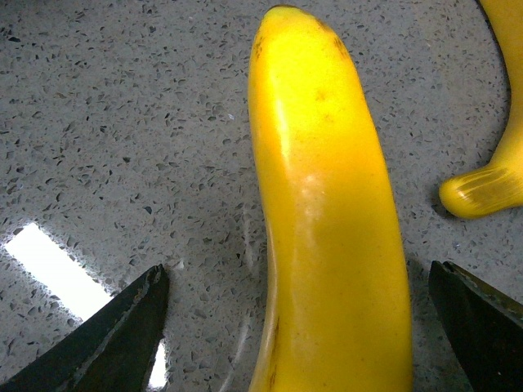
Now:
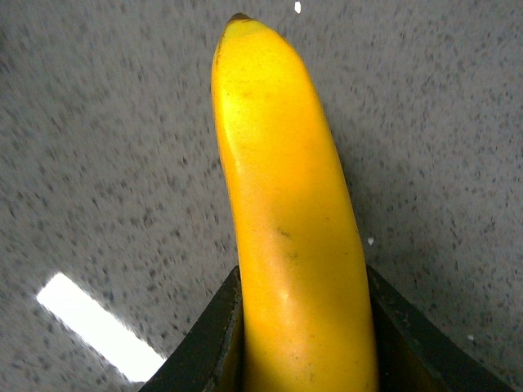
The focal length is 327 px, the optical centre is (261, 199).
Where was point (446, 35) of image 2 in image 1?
out of view
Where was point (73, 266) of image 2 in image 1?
out of view
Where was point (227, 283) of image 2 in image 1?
on the gripper
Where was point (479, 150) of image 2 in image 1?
out of view
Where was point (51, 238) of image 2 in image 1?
out of view
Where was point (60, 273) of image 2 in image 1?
out of view
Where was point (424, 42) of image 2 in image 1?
out of view
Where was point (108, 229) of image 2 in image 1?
out of view
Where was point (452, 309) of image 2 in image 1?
out of view
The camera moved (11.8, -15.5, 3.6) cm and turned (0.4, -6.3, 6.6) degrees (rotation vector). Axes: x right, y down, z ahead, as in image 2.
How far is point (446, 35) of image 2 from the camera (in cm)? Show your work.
In image 1: out of view, so can't triangulate
Depth by eye: about 16.0 cm
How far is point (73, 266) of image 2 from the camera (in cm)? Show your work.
In image 1: out of view, so can't triangulate
Depth by eye: about 12.2 cm
